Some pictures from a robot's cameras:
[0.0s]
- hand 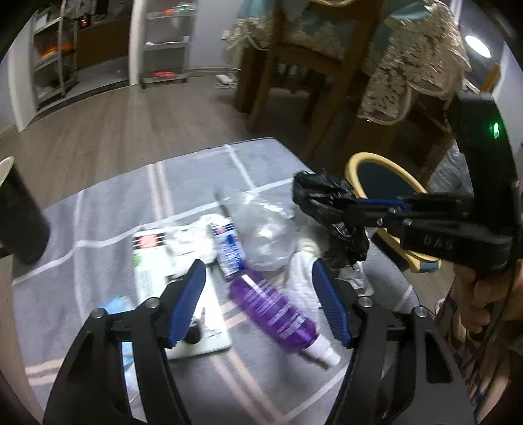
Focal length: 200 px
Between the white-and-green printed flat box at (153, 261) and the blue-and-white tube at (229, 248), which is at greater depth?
the blue-and-white tube
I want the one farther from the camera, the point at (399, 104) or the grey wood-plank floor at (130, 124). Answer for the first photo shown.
the grey wood-plank floor at (130, 124)
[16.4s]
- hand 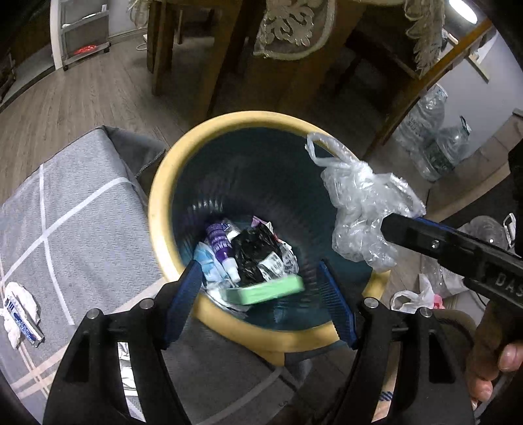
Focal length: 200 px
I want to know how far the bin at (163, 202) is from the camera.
0.148 meters
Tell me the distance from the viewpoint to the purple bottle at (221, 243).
0.339 meters
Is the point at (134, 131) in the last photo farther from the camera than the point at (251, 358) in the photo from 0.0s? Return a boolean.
true
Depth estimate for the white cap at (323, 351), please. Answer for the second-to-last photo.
0.142 meters
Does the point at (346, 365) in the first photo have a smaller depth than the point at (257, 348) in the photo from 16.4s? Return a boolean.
false
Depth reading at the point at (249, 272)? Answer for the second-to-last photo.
0.177 meters
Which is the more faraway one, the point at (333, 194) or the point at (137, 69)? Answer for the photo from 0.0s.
the point at (137, 69)
